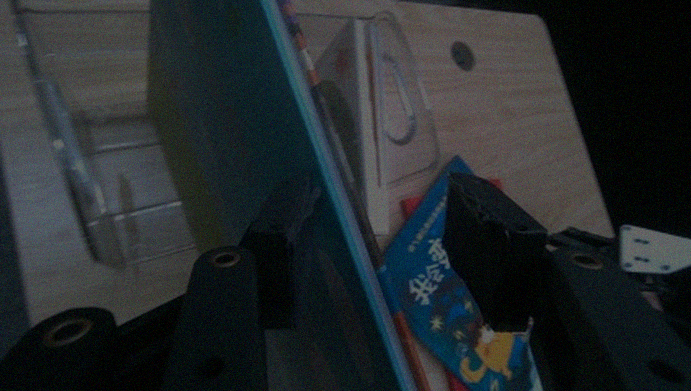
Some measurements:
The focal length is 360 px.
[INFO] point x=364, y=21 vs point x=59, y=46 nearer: point x=59, y=46
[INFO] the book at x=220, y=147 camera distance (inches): 7.0
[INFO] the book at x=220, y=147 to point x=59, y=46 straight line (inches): 5.9
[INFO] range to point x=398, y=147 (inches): 12.4
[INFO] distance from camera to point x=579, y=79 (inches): 48.5
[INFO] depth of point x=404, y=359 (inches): 3.9
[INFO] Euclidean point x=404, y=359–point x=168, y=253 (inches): 10.7
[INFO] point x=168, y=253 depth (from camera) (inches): 12.2
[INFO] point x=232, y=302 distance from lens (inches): 2.3
